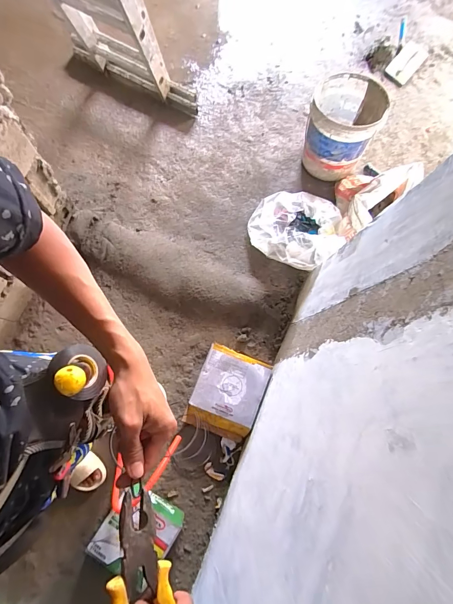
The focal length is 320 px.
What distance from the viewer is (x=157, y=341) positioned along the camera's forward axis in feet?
4.36

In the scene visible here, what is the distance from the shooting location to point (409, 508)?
1.292 feet

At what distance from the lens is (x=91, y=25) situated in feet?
4.42

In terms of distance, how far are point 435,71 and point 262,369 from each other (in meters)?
1.71

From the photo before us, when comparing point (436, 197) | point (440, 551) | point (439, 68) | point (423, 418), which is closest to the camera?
point (440, 551)

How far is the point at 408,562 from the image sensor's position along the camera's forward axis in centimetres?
36.4

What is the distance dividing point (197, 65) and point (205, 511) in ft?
6.45

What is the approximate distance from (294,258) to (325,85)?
0.68 metres

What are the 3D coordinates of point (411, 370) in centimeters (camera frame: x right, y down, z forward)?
(27.9, 10.4, 49.1)

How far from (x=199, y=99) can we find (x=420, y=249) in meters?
1.39

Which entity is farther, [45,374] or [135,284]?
[135,284]

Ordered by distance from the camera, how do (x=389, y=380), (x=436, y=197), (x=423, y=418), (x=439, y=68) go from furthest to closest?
(x=439, y=68)
(x=436, y=197)
(x=389, y=380)
(x=423, y=418)

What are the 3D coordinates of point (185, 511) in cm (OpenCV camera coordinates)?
(-15.4, 78.3, 121.6)

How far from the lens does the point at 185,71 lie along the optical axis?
1600 millimetres

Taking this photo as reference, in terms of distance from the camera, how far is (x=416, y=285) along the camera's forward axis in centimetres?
56.9

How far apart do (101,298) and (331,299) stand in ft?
2.46

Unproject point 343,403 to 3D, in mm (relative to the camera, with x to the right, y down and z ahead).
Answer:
(229, 199, 639)

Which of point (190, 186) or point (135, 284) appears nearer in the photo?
point (135, 284)

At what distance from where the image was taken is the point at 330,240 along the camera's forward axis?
120.8 cm

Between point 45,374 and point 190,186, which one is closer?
point 45,374

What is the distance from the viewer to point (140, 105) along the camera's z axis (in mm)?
1556

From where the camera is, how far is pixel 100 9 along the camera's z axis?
1162 mm

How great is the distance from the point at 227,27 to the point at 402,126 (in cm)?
99.7
